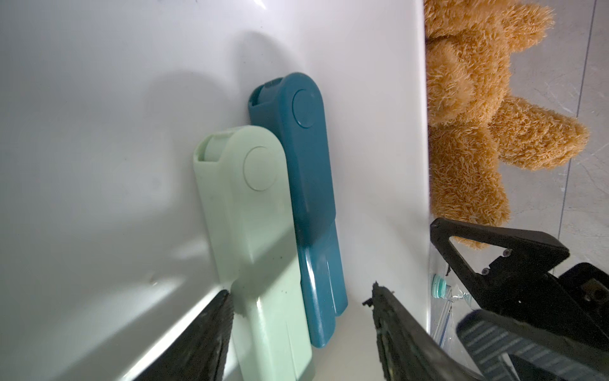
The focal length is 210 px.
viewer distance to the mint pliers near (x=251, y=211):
78 mm
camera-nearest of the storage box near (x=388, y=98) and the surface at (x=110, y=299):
the surface at (x=110, y=299)
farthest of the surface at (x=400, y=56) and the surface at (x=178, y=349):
the surface at (x=400, y=56)
